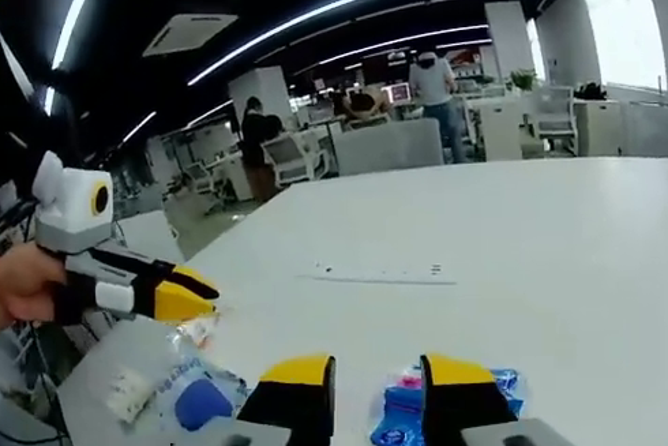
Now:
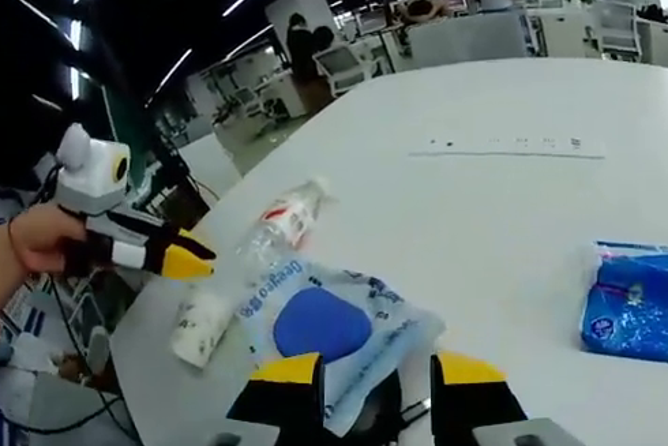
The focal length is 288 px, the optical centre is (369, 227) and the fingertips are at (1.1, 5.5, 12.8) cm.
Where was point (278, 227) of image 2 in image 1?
[186, 329]
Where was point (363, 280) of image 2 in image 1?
[235, 379]
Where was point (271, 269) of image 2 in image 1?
[179, 360]
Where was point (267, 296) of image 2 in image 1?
[176, 380]
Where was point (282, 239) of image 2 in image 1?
[189, 339]
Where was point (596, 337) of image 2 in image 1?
[384, 443]
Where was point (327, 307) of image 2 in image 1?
[210, 395]
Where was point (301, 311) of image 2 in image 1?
[194, 396]
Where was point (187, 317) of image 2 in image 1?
[118, 384]
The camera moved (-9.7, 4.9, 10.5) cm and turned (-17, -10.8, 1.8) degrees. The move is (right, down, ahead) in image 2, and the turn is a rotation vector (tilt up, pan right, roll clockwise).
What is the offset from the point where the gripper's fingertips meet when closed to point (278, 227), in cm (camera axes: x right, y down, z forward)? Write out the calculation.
In image 1: (186, 329)
Lens distortion: too large to triangulate
Depth ≈ 33.6 cm
Right of the camera ≈ -11.0 cm
Down from the camera ≈ 0.0 cm
Offset = (right, down, depth) - fingertips = (-11.0, 0.0, 33.6) - (1.1, 5.5, 12.8) = (-12.1, -5.5, 20.8) cm
If I closed now, would that point be between the fingertips? no
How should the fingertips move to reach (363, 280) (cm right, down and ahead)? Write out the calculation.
In image 1: (235, 379)
Lens distortion: too large to triangulate
Depth ≈ 27.0 cm
Right of the camera = (x - centre x) × depth / focal length = (363 - 369) × 27.0 / 288 = -0.6 cm
Down from the camera = (y - centre y) × depth / focal length = (280 - 227) × 27.0 / 288 = 5.0 cm
Offset = (right, down, depth) - fingertips = (-0.6, 5.0, 27.0) - (1.1, 5.5, 12.8) = (-1.7, -0.5, 14.2) cm
If I closed now, would that point be between the fingertips? no
